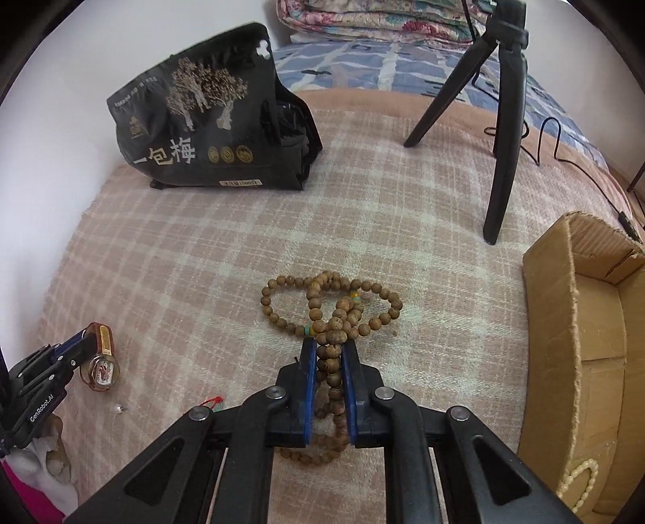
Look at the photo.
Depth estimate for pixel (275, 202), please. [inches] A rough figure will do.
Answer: 8
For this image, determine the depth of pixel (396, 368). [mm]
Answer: 140
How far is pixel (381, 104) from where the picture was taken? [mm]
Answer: 268
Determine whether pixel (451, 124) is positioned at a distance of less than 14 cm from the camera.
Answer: no
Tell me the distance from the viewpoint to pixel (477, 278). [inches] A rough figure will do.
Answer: 6
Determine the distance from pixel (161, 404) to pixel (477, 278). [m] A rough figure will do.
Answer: 0.26
